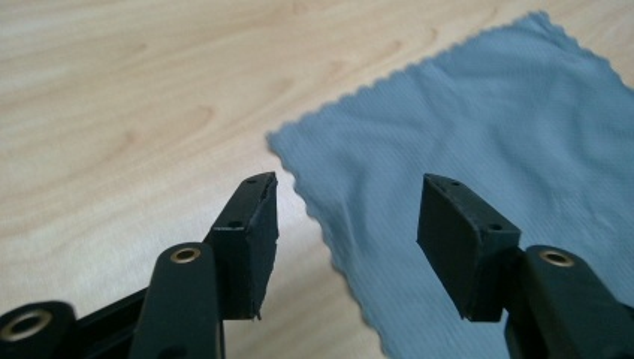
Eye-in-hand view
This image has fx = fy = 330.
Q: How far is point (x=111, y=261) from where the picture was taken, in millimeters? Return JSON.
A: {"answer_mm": 138}
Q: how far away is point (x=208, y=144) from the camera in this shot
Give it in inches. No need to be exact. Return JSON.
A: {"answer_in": 7}
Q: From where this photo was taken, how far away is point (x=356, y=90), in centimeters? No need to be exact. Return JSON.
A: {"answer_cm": 20}
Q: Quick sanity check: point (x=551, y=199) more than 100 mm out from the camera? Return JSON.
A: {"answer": true}
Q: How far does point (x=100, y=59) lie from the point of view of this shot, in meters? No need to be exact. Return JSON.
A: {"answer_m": 0.19}
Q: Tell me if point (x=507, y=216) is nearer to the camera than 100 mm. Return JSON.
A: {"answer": false}
